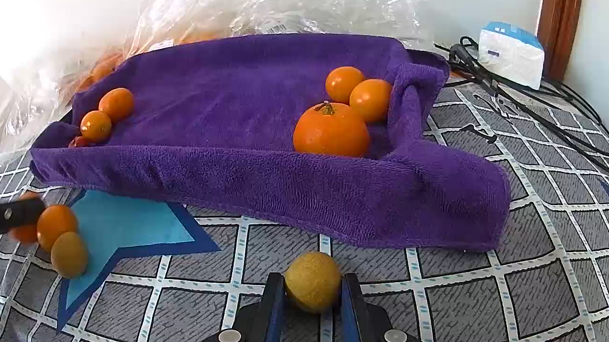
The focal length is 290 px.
### If this photo were printed on thin paper and viewed from the back against a light, which side would the white box near (512,60) be on, right or left?
Left.

### If the wrist turned the camera toward the white box near (512,60), would it be turning right or left?
Right.

